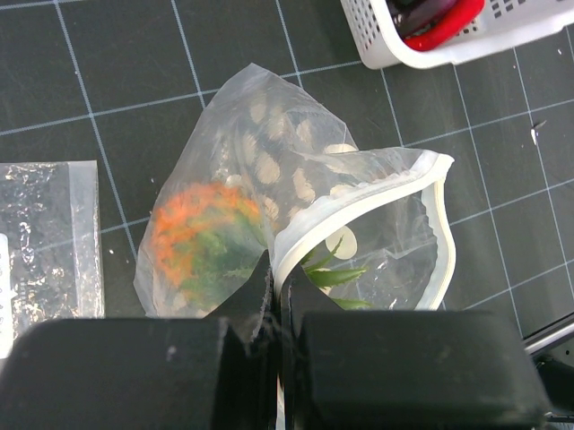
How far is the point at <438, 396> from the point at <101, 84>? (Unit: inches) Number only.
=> 15.0
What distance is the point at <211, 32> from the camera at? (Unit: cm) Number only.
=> 35.9
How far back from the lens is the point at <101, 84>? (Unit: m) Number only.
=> 0.330
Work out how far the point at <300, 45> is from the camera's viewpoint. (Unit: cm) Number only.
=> 38.5
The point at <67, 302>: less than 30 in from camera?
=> yes
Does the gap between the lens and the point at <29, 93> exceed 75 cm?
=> no
